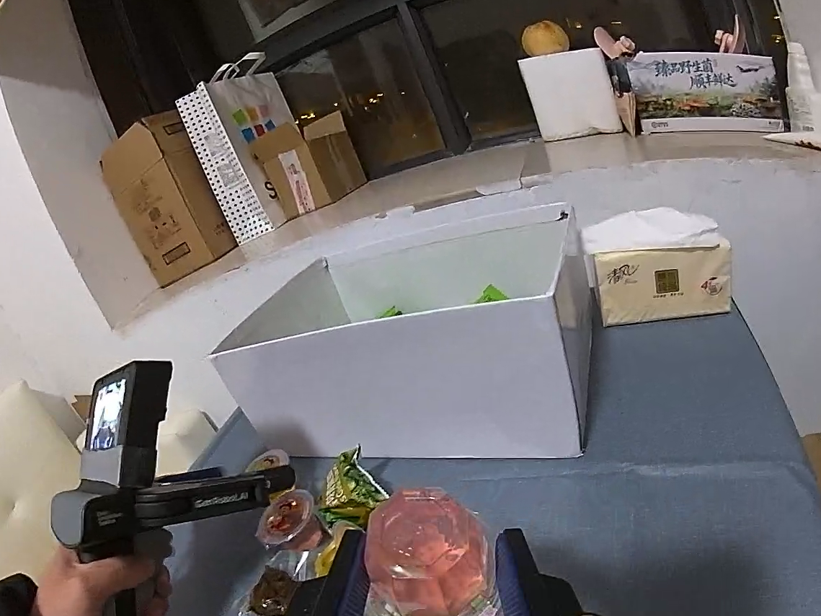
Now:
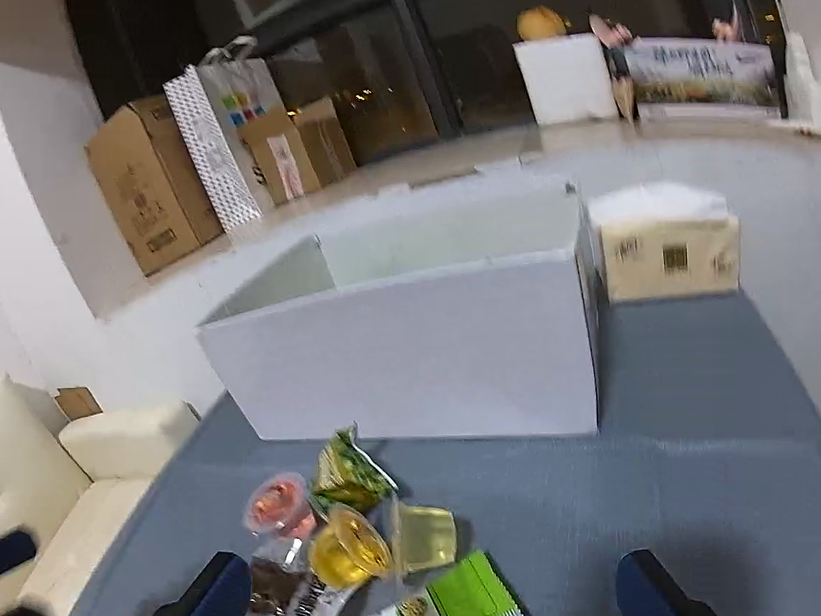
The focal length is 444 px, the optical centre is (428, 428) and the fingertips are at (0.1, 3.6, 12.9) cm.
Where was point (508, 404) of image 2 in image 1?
[497, 429]
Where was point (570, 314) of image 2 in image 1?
[551, 350]
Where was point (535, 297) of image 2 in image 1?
[520, 337]
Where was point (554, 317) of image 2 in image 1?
[537, 353]
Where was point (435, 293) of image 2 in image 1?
[428, 330]
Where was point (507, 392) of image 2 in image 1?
[496, 418]
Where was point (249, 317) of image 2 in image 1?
[262, 346]
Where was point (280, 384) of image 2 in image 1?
[290, 406]
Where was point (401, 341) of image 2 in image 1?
[399, 371]
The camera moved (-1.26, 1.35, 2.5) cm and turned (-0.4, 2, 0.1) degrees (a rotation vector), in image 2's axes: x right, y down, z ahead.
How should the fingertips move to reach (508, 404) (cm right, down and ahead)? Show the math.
Match in image 1: (497, 429)
Lens distortion: small
Without the rotation = (497, 429) rotated by (0.4, -2, -0.1) degrees = (481, 426)
Parallax in x = 481 − 508 = -27 px
Pixels from centre = 481 − 428 = 53 px
Depth = (focal length × move right − pixels from centre × move ahead) / parallax = (444 × (-1.26) − 53 × 2.5) / (-27) = (-559.44 − 132.5) / (-27) = -691.94 / (-27) = 25.6 cm
Right of the camera = (x − centre x) × depth / focal length = (508 − 428) × 25.6 / 444 = 4.6 cm
Down from the camera = (y − centre y) × depth / focal length = (404 − 428) × 25.6 / 444 = -1.4 cm
Offset = (right, down, depth) − fingertips = (4.6, -1.4, 25.6) − (0.1, 3.6, 12.9) = (4.5, -5.0, 12.7) cm
Between the fingers? no
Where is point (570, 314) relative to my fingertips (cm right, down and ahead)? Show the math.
Match in image 1: (551, 350)
Lens distortion: too large to triangulate
Estimated depth ≈ 21.1 cm
Right of the camera ≈ 7.2 cm
Down from the camera ≈ -5.8 cm
Offset = (right, down, depth) − fingertips = (7.2, -5.8, 21.1) − (0.1, 3.6, 12.9) = (7.1, -9.4, 8.2) cm
Between the fingers? no
